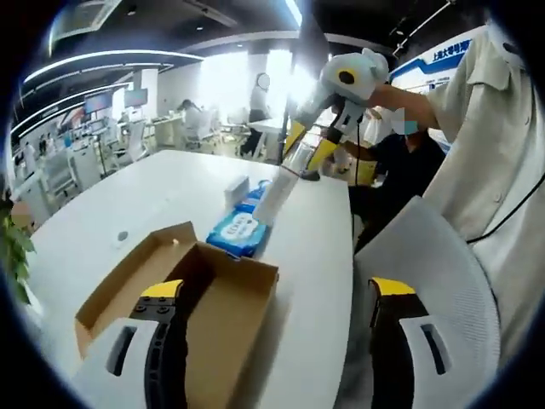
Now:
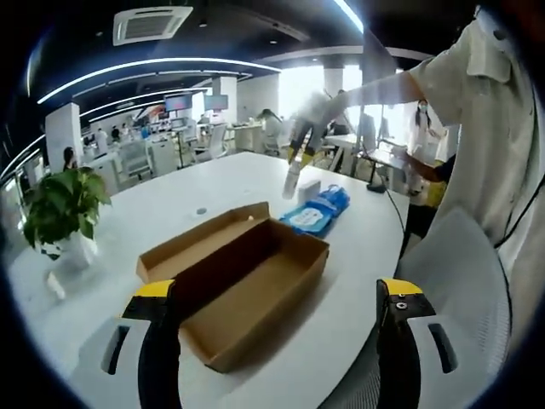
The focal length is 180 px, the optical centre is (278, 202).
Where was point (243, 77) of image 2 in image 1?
[164, 67]
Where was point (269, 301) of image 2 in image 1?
[227, 342]
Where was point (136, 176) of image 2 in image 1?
[62, 193]
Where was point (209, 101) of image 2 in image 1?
[129, 97]
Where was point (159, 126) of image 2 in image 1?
[82, 131]
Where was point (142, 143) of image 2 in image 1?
[64, 154]
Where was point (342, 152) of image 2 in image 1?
[266, 138]
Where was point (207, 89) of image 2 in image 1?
[128, 83]
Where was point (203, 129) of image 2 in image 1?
[123, 129]
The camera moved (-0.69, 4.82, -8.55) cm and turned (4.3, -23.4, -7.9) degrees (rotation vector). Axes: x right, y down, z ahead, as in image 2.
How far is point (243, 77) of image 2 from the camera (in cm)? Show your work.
Same point in image 1: (164, 67)
Lens distortion: too large to triangulate
Estimated depth ≈ 530.2 cm
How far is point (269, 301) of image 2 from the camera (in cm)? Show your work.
Same point in image 1: (227, 342)
Lens distortion: too large to triangulate
Estimated depth ≈ 30.7 cm
